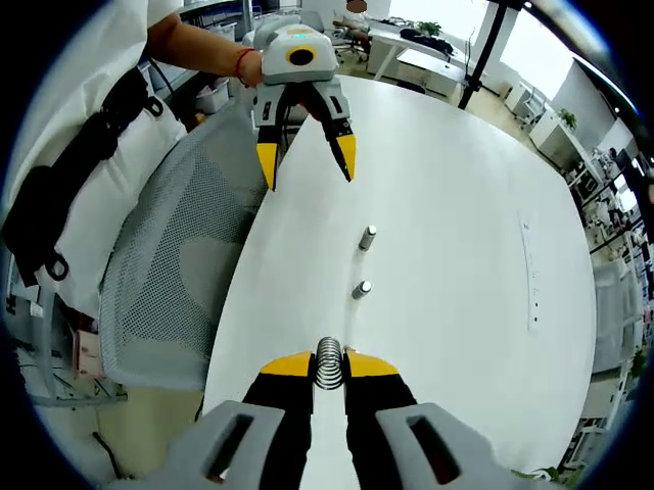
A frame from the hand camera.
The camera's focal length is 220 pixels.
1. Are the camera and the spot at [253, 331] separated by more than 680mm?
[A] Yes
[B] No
[B] No
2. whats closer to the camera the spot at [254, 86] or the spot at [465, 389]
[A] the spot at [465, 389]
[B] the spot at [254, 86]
[B] the spot at [254, 86]
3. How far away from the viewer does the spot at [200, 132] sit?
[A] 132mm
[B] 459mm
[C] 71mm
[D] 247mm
[D] 247mm
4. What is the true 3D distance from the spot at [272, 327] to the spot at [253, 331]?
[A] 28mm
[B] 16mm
[A] 28mm
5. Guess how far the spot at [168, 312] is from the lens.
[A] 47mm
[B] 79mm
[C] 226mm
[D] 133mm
[C] 226mm
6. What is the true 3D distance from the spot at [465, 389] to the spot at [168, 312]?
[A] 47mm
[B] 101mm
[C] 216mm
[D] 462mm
[D] 462mm
